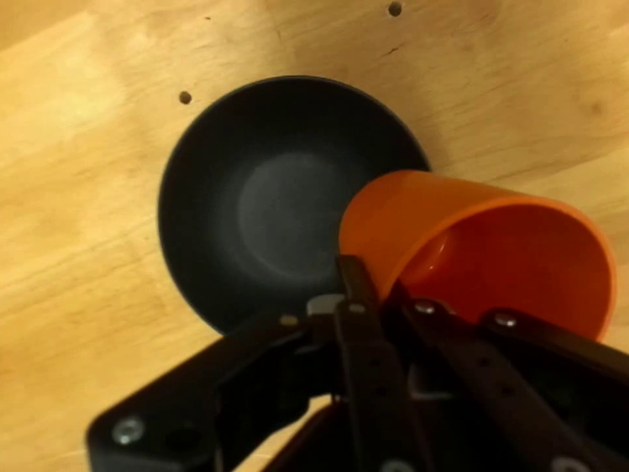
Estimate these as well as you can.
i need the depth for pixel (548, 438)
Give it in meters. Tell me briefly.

The range from the camera to pixel (548, 438) is 0.077 meters.

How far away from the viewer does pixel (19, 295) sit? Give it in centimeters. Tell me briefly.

The estimated depth of pixel (19, 295) from the camera is 37.2 centimeters.

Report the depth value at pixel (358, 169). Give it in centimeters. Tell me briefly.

From the viewpoint of this photo, pixel (358, 169) is 34.1 centimeters away.

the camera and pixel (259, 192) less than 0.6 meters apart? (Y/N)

Y

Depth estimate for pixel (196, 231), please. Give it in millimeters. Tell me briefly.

From the viewpoint of this photo, pixel (196, 231) is 328 millimeters away.

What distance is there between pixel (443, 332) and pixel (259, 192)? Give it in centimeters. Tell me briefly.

The vector from pixel (443, 332) to pixel (259, 192) has a length of 24.8 centimeters.

